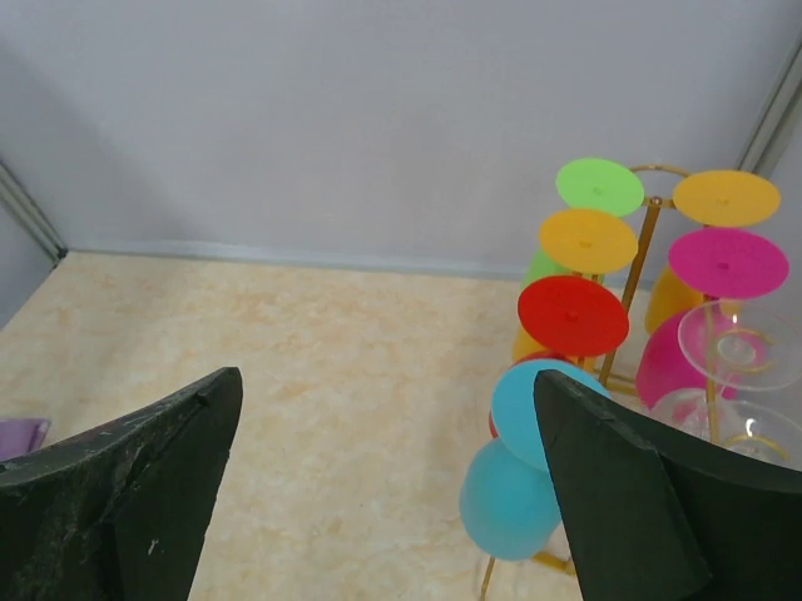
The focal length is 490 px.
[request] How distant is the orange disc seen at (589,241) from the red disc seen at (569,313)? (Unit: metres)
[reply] 0.076 metres
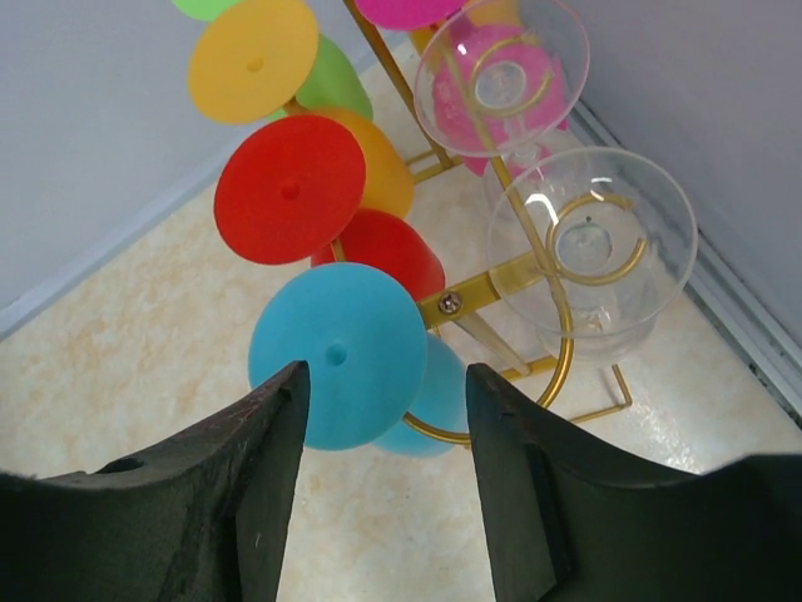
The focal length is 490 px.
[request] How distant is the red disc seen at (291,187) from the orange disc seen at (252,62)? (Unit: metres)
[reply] 0.074 metres
